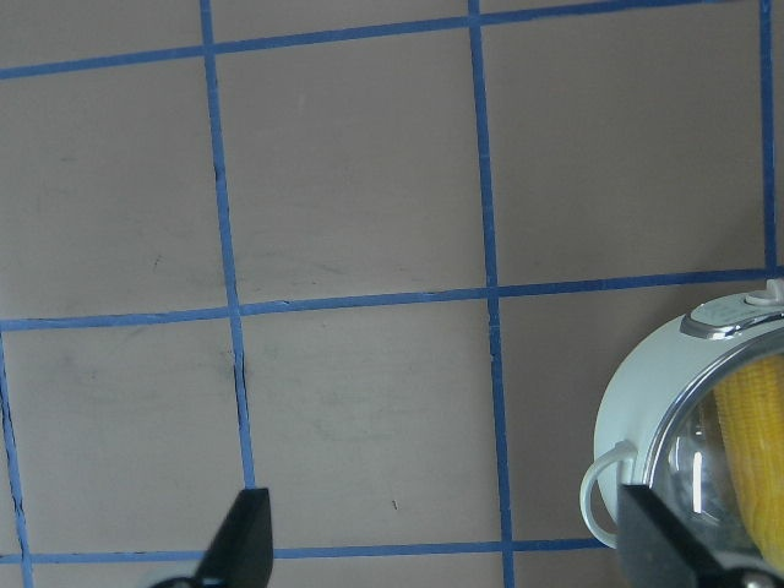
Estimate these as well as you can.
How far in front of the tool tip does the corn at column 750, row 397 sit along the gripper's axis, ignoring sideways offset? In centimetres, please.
Looks like 24.7 cm.
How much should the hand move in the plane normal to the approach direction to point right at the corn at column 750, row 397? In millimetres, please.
Move the gripper 245 mm to the right and 43 mm down.
